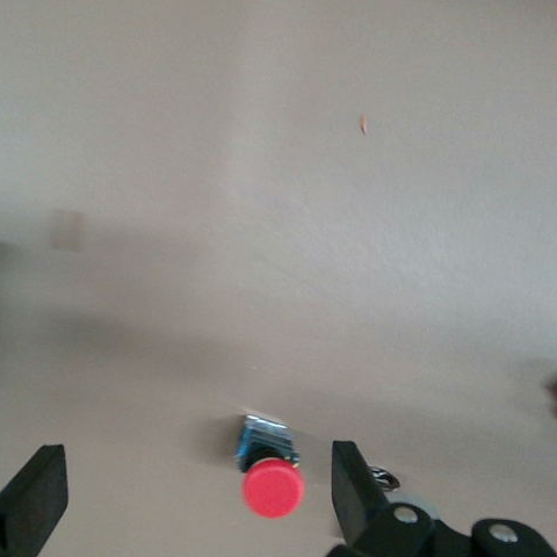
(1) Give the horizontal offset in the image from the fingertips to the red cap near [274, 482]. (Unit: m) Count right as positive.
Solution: 0.037
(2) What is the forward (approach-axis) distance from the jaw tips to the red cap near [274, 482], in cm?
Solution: 10.3
